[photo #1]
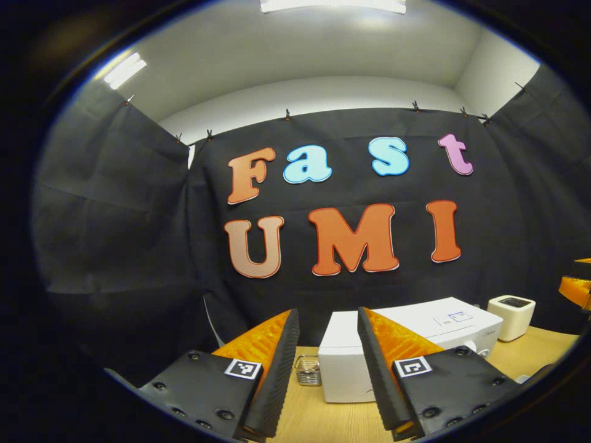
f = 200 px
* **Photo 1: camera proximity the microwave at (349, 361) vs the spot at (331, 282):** The microwave at (349, 361)
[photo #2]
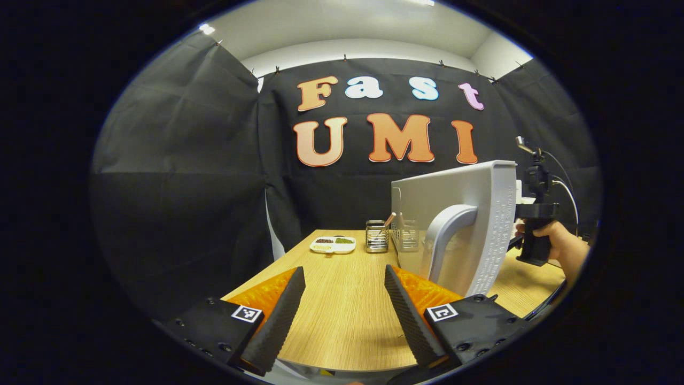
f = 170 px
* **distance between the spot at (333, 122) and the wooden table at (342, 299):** 93 cm
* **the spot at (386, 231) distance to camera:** 57 cm
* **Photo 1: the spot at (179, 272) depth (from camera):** 81 cm
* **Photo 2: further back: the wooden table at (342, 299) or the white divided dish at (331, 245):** The white divided dish
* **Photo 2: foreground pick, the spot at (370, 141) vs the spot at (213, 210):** The spot at (213, 210)
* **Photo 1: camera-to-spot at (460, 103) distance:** 104 cm
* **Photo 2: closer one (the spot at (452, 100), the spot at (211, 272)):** The spot at (211, 272)
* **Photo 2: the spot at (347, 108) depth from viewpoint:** 88 cm
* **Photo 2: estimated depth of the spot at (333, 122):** 89 cm
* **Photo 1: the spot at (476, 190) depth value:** 63 cm
